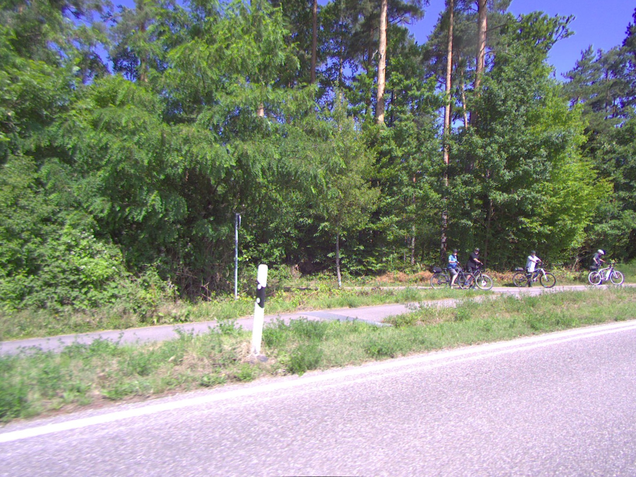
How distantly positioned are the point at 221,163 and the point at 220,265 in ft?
17.3

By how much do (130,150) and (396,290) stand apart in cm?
856

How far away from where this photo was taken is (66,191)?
368 inches

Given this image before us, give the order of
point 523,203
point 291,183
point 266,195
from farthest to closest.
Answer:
point 523,203 > point 266,195 > point 291,183

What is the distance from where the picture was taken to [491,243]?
851 inches

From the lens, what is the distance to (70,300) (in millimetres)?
8285

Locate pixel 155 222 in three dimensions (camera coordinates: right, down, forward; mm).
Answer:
(-3999, -380, 9685)

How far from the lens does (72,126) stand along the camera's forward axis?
967 centimetres

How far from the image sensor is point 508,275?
20.2 m

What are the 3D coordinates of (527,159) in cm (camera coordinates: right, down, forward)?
(942, -339, 1751)

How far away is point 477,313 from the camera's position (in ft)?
25.1

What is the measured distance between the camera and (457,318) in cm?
725

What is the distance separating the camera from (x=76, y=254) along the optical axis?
8464mm

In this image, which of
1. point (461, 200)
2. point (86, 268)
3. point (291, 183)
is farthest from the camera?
point (461, 200)

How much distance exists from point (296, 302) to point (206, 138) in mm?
4905

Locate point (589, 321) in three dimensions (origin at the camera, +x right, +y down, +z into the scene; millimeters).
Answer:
(5019, 1482, 7180)

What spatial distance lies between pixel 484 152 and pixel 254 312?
45.4 ft

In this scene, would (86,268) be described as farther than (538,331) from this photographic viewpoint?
Yes

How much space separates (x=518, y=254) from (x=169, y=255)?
18.5m

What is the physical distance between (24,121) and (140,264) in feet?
14.2

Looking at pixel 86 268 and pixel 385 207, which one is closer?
pixel 86 268

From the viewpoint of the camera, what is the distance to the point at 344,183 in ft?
42.3

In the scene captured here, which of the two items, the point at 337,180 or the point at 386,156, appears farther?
the point at 386,156
